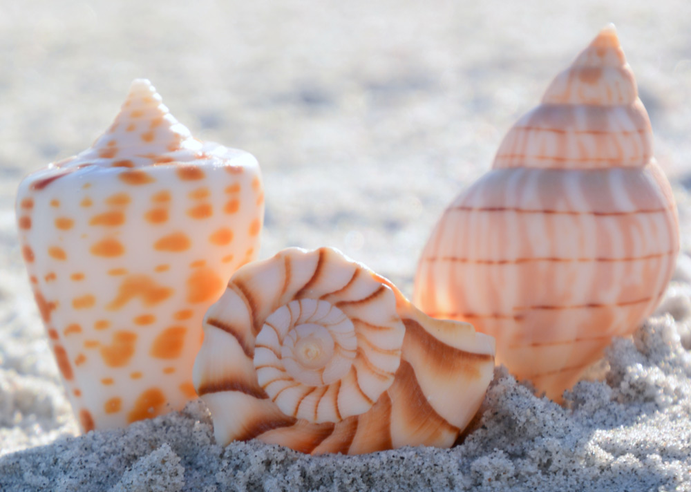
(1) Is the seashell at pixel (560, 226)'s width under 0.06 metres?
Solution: yes
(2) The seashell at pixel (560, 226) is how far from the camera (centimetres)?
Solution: 15.8 centimetres
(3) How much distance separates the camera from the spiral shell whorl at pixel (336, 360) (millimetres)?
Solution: 141 millimetres
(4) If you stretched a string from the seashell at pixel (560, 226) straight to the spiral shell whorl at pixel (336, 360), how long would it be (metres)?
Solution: 0.043 metres
